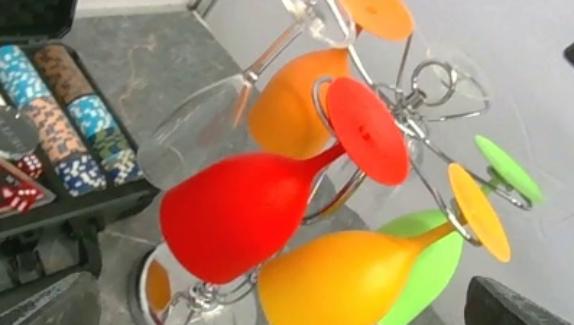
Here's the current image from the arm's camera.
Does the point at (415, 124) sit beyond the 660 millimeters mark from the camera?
no
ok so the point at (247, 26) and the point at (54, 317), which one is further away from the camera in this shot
Probably the point at (247, 26).
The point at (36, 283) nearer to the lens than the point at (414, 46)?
yes
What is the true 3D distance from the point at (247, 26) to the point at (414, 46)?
Estimated: 286 millimeters.
